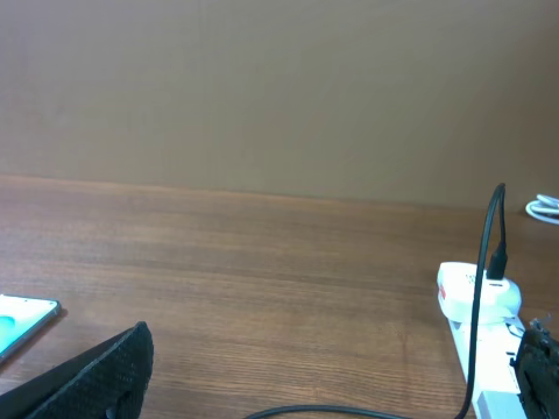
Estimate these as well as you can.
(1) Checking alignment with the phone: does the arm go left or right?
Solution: Left
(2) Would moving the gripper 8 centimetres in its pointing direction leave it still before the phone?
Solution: Yes
